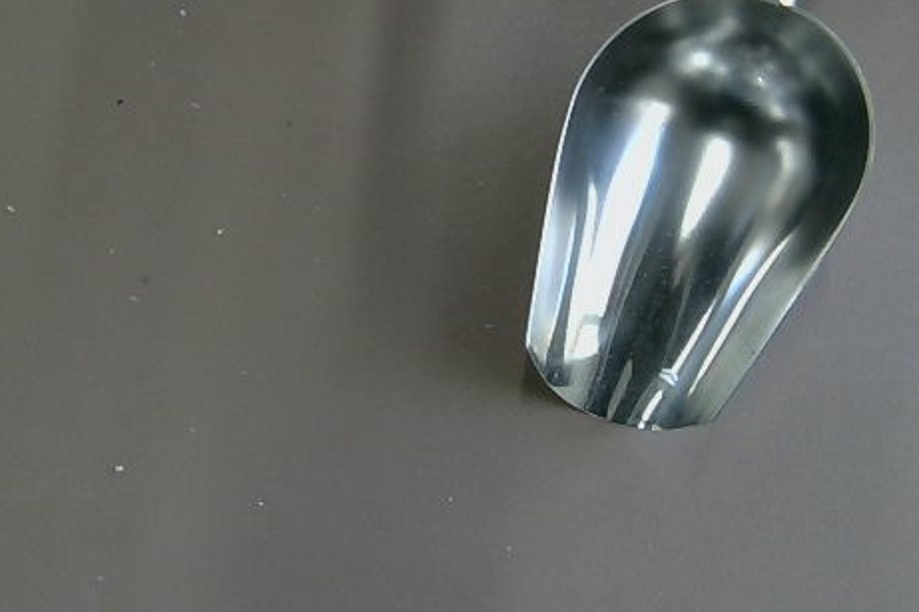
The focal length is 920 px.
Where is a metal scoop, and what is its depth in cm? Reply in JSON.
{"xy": [710, 164], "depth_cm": 31.2}
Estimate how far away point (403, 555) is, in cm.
32.8
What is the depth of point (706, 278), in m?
0.306
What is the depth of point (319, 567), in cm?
33.0
